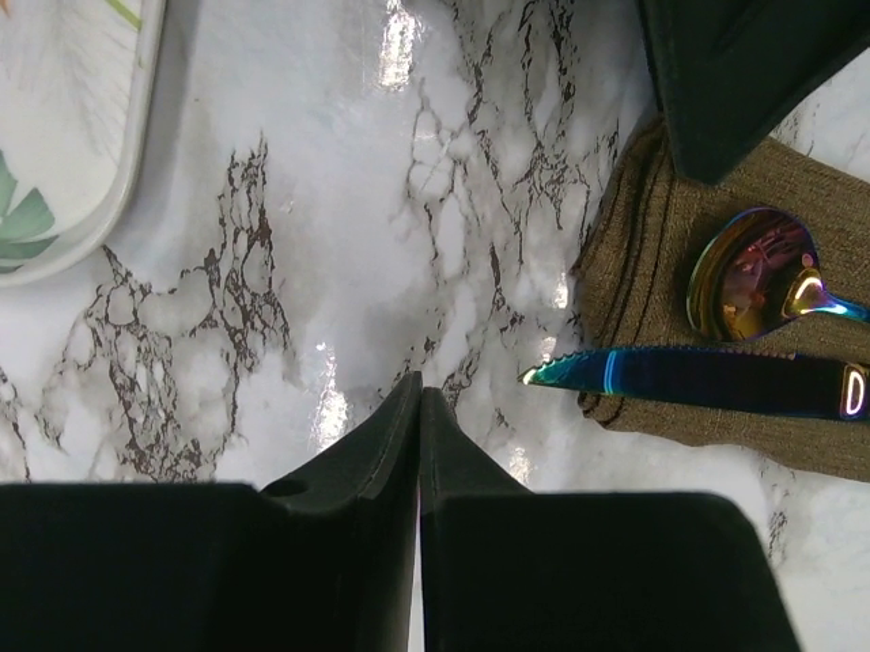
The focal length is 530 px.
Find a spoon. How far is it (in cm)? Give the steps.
Pixel: (756, 277)
Edge pixels: (763, 208), (780, 326)
Span in pixels = sqrt((780 - 763)^2 + (326 - 208)^2) = 119 px
Actual span: about 3.3 cm
Distance = focal length * actual span / span in pixels = 530 * 3.3 / 119 = 14.7 cm
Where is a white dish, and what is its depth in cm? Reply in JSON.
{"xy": [71, 136], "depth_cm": 14.4}
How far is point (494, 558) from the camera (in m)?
0.03
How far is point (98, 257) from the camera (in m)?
0.16
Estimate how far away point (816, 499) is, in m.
0.20
